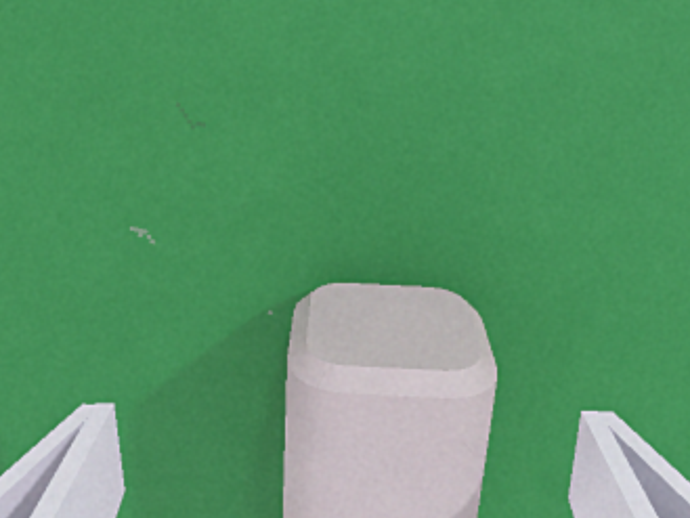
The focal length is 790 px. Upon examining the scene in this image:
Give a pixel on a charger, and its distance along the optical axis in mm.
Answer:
(386, 426), 101 mm

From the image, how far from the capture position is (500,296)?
0.124 m

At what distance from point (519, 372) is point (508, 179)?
0.109ft

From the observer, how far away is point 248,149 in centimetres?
11.4

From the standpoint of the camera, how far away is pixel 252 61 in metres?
0.108

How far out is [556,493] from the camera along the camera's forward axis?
0.140m

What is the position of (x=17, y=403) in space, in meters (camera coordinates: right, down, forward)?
(-0.055, 0.024, 0.133)

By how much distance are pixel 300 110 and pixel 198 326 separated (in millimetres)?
39

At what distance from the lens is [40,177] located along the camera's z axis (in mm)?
116

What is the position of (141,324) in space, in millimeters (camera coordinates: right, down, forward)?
(-32, 10, 126)

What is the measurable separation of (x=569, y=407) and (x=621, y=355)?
1.2cm

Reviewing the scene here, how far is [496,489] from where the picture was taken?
14.0 cm

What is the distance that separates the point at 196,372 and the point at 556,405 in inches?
2.34

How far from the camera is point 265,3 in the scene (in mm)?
105

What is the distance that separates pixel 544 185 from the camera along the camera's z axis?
0.380 feet
